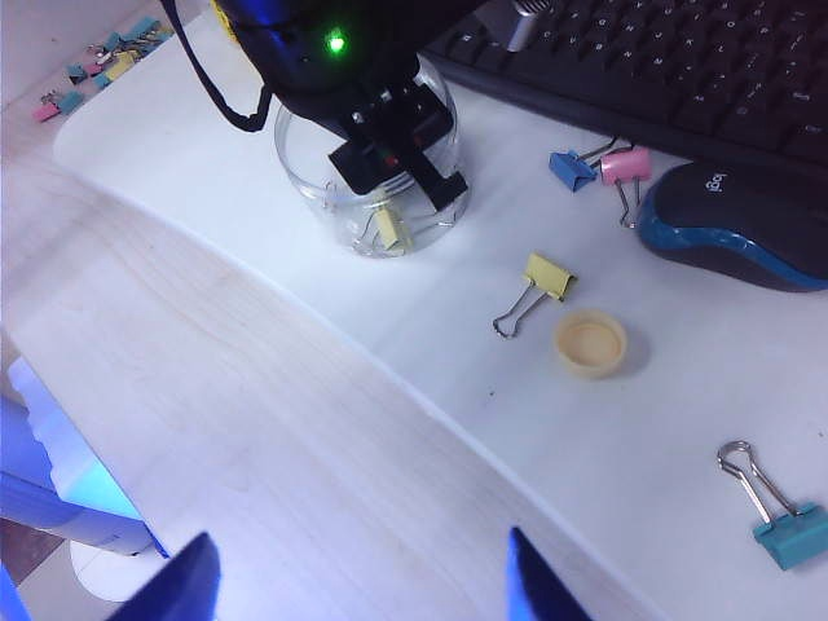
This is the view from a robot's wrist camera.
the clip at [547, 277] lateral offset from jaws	right by 3in
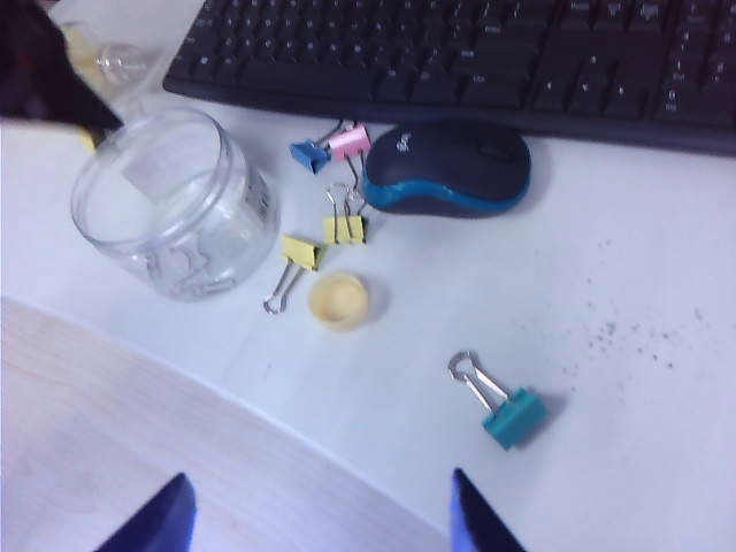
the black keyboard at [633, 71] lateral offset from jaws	right by 6in
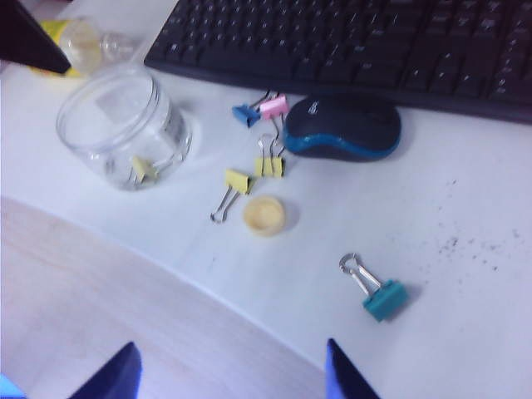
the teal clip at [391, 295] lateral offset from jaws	right by 3in
